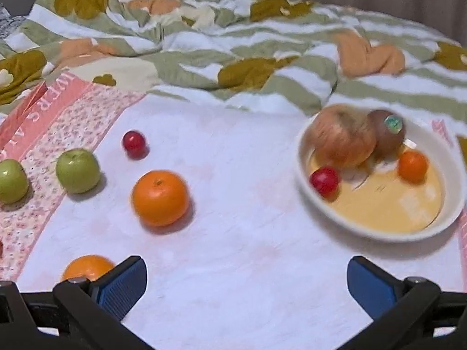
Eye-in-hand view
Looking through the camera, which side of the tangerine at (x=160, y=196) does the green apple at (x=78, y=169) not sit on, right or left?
Right.
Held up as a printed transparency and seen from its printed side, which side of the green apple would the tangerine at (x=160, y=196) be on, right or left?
Right.
